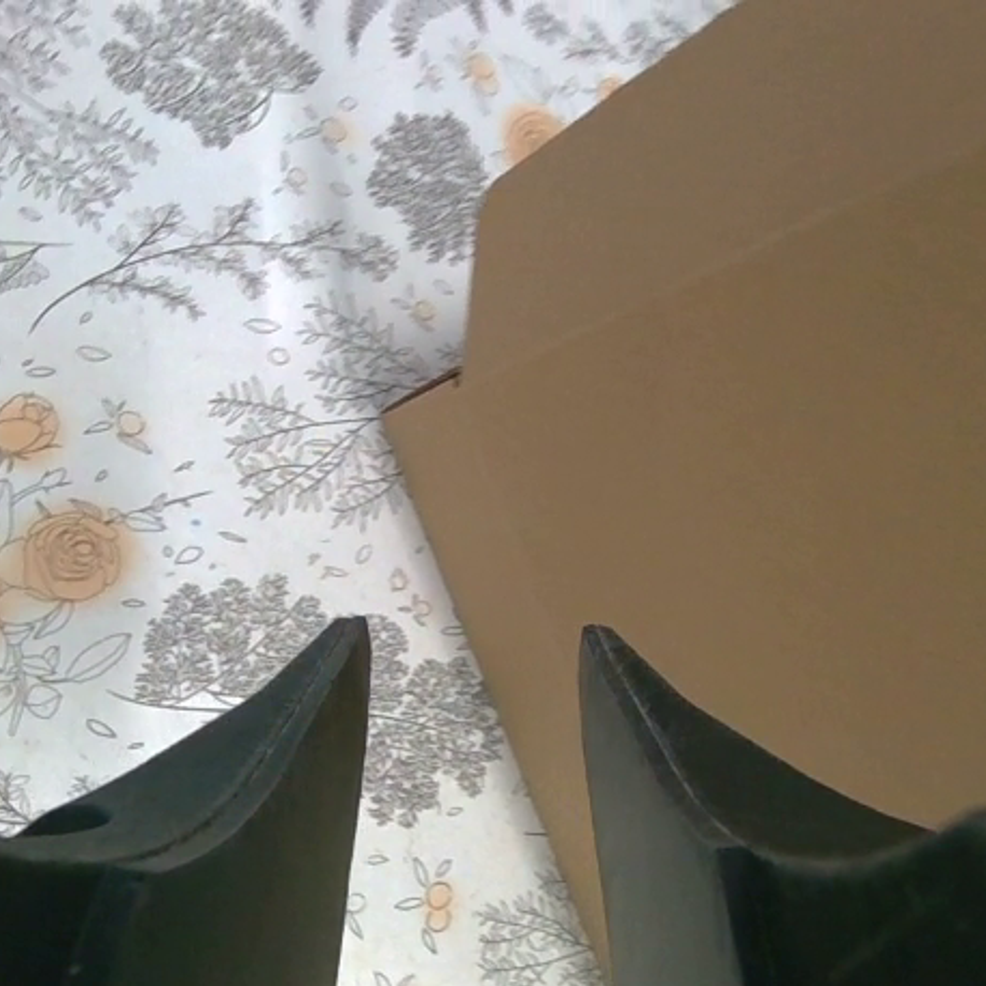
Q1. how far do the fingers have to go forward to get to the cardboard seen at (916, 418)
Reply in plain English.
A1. 5.1 cm more.

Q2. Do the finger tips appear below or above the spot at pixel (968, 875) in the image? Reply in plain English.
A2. The finger tips appear above the spot at pixel (968, 875) in the image.

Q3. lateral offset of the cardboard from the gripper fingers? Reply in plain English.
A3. Maybe 8.5 cm to the right.

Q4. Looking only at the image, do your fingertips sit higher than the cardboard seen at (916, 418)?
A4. No.

